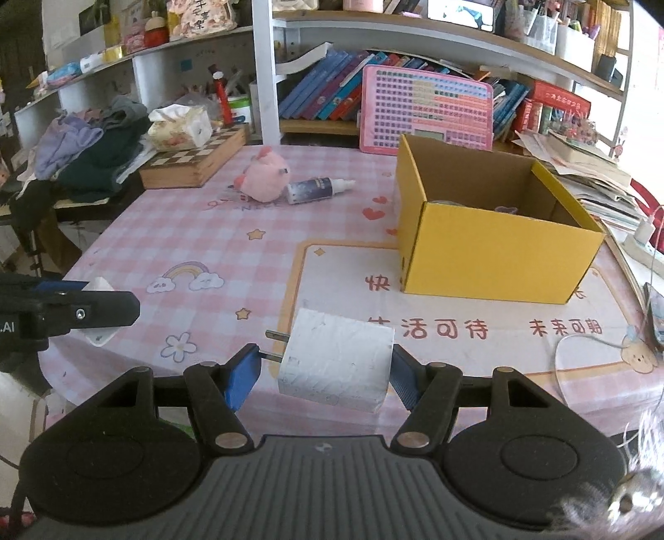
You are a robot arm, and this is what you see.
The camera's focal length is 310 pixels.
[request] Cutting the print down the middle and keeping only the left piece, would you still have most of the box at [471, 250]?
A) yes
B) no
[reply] B)
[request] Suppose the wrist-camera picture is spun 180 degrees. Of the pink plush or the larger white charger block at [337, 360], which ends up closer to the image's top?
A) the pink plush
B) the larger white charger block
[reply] B)
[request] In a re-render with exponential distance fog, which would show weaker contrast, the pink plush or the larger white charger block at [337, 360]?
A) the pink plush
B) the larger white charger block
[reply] A)
